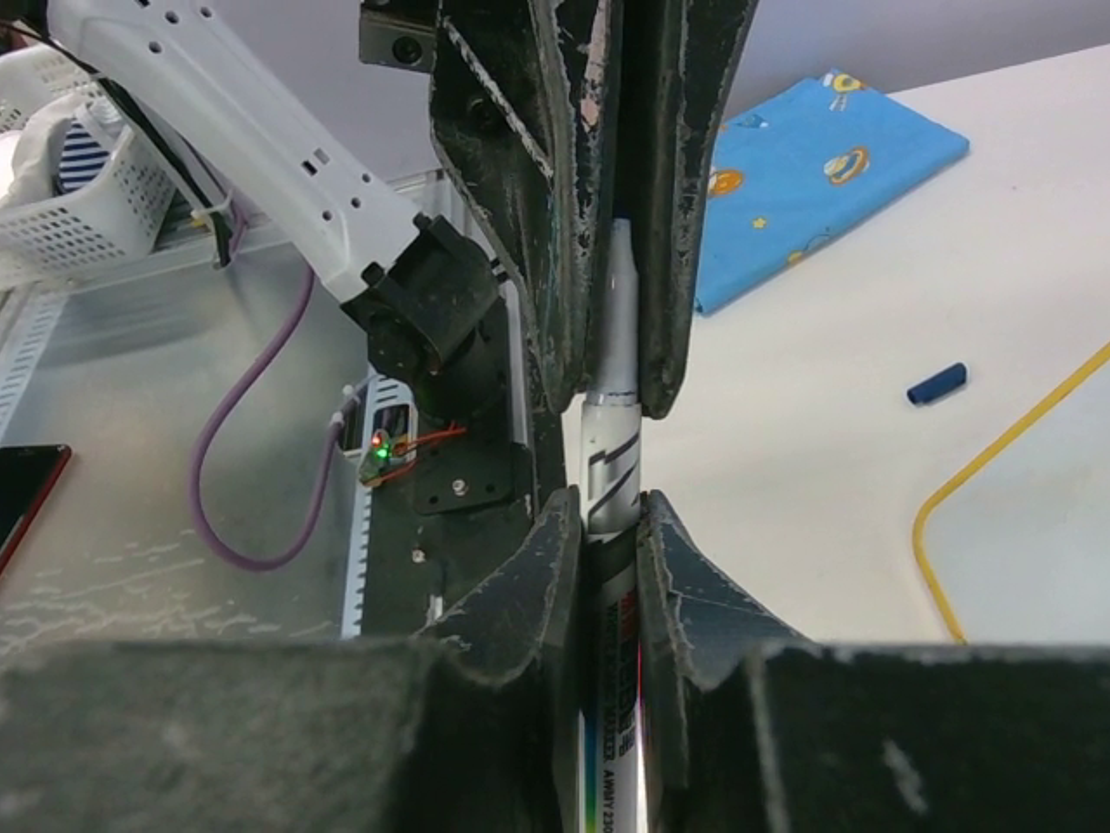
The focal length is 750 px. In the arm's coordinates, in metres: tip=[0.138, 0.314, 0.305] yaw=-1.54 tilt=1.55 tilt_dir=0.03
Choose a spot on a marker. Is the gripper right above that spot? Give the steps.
Marker: pixel (609, 460)
Going straight down, the gripper lands at: (612, 503)
Gap right in the picture ~ 0.005 m
Gap up in the picture ~ -0.010 m (measured parallel to the ground, though from here the point appears above the landing spot)
Picture right, in the arm's axes = (cos(yaw), sin(yaw)) = (cos(-1.54), sin(-1.54)) = (0.031, -1.000)
Picture up, in the arm's axes = (-sin(yaw), cos(yaw)) = (1.000, 0.031)
Move = gap right * picture right + gap up * picture up = 0.005 * (0.031, -1.000) + (-0.010) * (1.000, 0.031) = (-0.010, -0.005) m
Goal = tip + move = (0.138, 0.314) + (-0.010, -0.005) = (0.128, 0.309) m
Distance to move = sqrt((-0.010)**2 + (-0.005)**2) = 0.011 m
Lined up (within 0.02 m)? 0.011 < 0.02, so yes
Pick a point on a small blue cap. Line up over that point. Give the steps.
Small blue cap: pixel (933, 384)
Going straight down, the gripper lands at: (612, 503)
Gap right in the picture ~ 0.166 m
Gap up in the picture ~ 0.244 m
Picture right, in the arm's axes = (cos(yaw), sin(yaw)) = (cos(-1.54), sin(-1.54)) = (0.031, -1.000)
Picture up, in the arm's axes = (-sin(yaw), cos(yaw)) = (1.000, 0.031)
Move = gap right * picture right + gap up * picture up = 0.166 * (0.031, -1.000) + 0.244 * (1.000, 0.031) = (0.249, -0.158) m
Goal = tip + move = (0.138, 0.314) + (0.249, -0.158) = (0.387, 0.156) m
Distance to move = sqrt(0.249**2 + (-0.158)**2) = 0.295 m
Lined up to begin with (within 0.02 m)? 0.295 >= 0.02, so no
